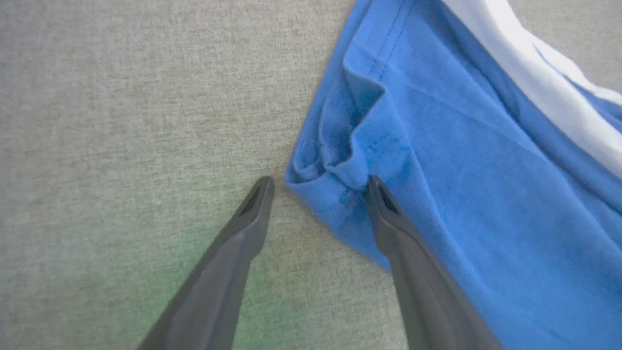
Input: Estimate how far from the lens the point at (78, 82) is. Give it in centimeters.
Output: It's about 9.0 centimeters away.
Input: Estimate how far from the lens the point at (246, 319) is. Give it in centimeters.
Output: It's about 9.0 centimeters away.
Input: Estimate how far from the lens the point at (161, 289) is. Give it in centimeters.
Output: It's about 8.7 centimeters away.
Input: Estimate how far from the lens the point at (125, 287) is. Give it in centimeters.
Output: It's about 8.5 centimeters away.
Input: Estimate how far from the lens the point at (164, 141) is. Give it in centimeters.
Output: It's about 9.2 centimeters away.
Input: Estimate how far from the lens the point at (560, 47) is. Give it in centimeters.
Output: It's about 13.2 centimeters away.
